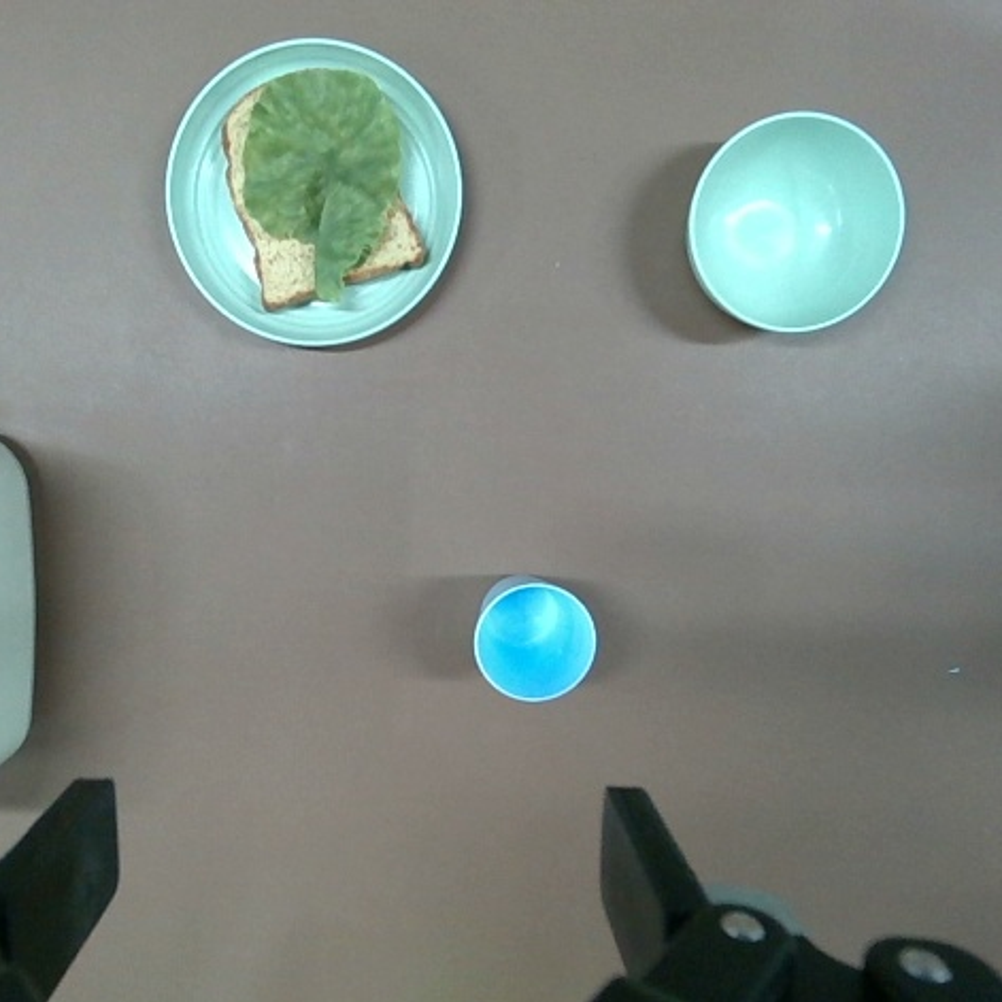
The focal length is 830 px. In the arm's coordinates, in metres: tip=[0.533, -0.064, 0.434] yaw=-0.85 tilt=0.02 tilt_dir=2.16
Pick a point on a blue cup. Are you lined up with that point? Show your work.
Blue cup: at (537, 632)
Where the gripper would land: (412, 553)
Offset right in the image ≈ 0.088 m
Offset up in the image ≈ -0.057 m
Image right, in the arm's axes = (cos(yaw), sin(yaw)) = (cos(-0.85), sin(-0.85)) = (0.660, -0.751)
Image up, in the arm's axes = (-sin(yaw), cos(yaw)) = (0.751, 0.660)
Move = offset right · image right + offset up · image up = 0.088 · (0.660, -0.751) + (-0.057) · (0.751, 0.660) = (0.015, -0.104) m
New position = tip + move = (0.533, -0.064) + (0.015, -0.104) = (0.548, -0.168) m
Length of the move = √(0.015² + (-0.104)²) = 0.105 m
Lined up (within 0.02 m)? 0.105 ≥ 0.02, so no
